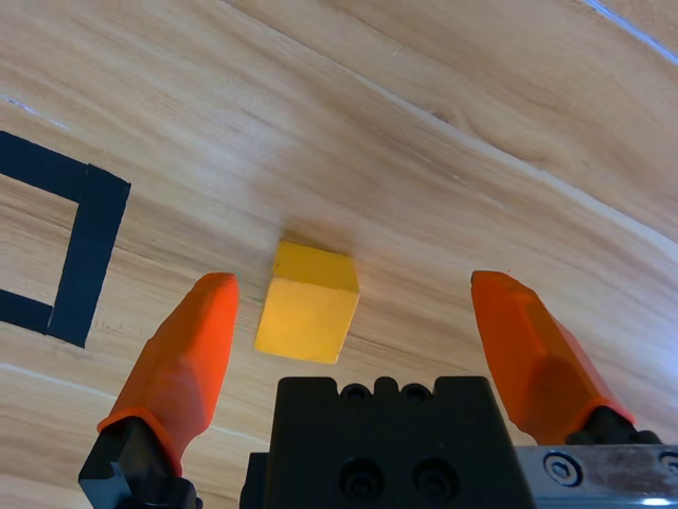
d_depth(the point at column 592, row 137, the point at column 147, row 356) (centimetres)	9
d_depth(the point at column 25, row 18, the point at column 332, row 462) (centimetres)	10
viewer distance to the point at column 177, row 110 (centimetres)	18
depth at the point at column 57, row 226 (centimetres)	20
